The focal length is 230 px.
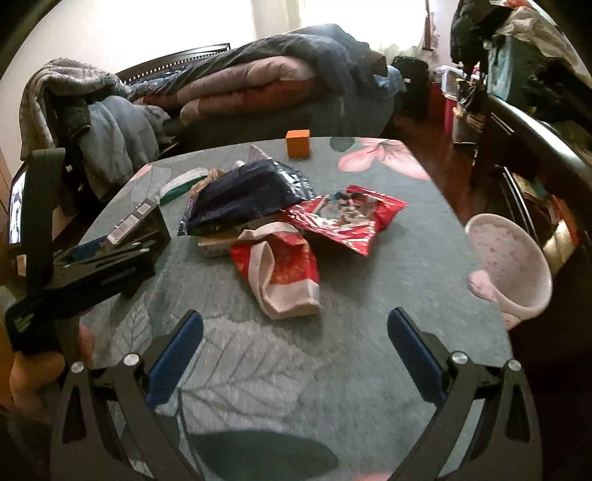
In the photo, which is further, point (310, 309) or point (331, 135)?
point (331, 135)

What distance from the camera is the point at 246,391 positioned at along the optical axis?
0.405 feet

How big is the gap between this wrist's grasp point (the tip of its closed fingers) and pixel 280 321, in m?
0.035

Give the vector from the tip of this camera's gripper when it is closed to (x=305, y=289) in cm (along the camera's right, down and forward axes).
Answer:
(0.4, -0.8, 1.3)

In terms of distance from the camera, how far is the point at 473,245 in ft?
0.598

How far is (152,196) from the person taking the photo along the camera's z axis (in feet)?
1.027

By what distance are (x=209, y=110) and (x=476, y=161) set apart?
1.418 metres

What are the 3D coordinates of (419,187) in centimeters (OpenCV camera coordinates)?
(15.7, -7.5, 25.5)

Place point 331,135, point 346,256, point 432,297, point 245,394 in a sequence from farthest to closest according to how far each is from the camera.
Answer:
point 331,135
point 346,256
point 432,297
point 245,394

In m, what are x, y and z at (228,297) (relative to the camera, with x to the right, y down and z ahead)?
(-0.055, 0.042, 0.175)

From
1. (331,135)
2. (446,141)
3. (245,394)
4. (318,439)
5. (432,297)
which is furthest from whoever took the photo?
(446,141)

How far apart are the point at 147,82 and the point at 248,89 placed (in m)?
0.806

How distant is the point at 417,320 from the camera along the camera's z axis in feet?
0.471

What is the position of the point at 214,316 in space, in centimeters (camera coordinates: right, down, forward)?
(-6.5, 5.5, 16.4)

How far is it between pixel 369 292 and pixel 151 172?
18.43 inches

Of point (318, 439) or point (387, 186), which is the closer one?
point (318, 439)

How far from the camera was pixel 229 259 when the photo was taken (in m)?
0.203

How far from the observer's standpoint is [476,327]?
0.128 metres

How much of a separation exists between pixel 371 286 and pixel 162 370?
0.151 metres

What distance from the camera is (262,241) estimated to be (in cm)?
16.2

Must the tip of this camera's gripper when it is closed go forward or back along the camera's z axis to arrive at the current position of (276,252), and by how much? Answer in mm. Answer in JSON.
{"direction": "forward", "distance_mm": 28}

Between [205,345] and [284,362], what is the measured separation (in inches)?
2.36

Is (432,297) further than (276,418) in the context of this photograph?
Yes

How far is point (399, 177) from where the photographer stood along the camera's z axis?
0.274 metres

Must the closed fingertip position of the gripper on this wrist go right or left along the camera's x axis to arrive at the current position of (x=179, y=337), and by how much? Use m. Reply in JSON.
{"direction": "left", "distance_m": 0.051}

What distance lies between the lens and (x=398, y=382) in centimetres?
11.6

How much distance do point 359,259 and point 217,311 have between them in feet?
0.408
